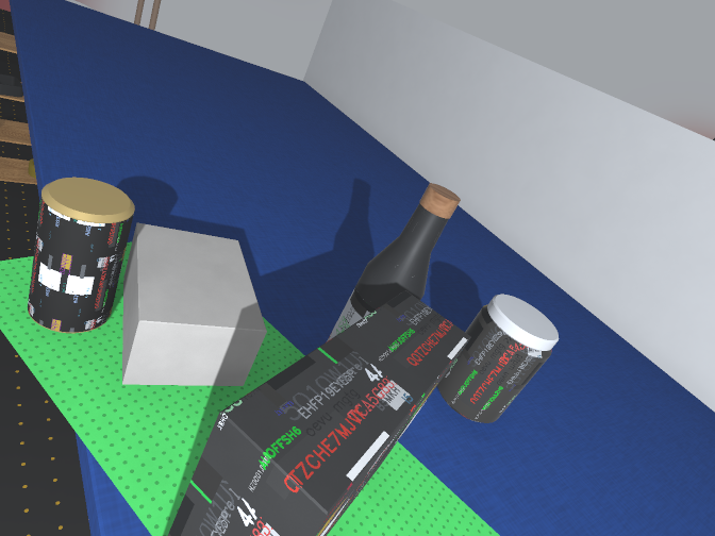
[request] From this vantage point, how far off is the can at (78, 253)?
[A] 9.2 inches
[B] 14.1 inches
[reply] B
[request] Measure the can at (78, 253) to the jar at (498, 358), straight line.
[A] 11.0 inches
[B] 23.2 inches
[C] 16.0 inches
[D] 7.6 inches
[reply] C
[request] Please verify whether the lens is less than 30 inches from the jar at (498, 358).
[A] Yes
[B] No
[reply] A
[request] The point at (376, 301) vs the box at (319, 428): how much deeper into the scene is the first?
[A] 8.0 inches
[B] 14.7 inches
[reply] A
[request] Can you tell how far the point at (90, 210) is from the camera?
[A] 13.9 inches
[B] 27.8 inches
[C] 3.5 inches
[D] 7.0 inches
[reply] A
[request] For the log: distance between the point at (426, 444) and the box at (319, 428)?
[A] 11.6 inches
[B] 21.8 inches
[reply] A
